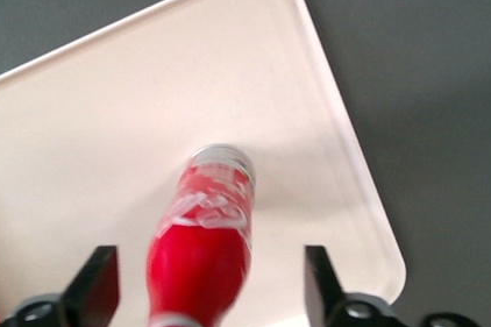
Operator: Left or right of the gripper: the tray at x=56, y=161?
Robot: left
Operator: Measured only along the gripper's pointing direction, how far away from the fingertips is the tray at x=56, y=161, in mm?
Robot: 170
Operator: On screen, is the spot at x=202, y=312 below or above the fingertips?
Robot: below
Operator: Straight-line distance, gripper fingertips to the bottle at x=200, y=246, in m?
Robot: 0.017
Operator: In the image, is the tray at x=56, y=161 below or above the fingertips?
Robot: above
